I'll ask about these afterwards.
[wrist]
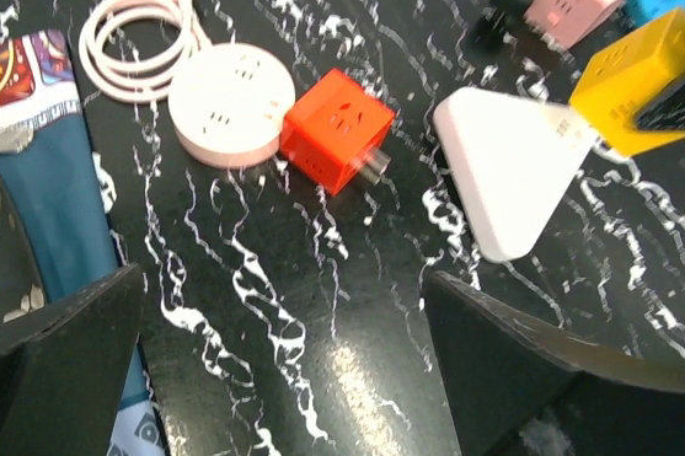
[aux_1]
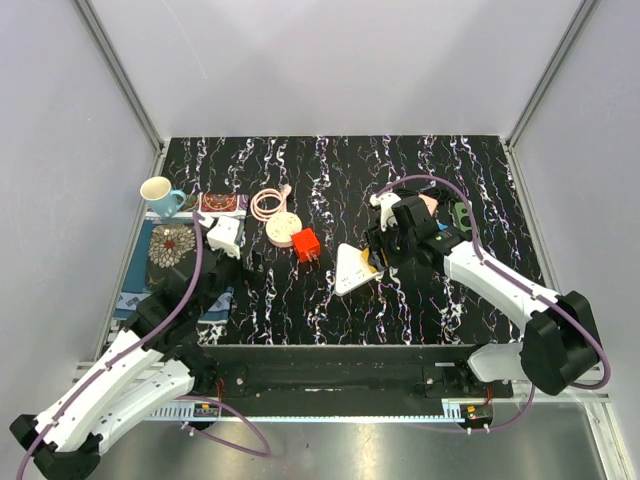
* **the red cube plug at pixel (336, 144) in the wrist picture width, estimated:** 7.5 centimeters.
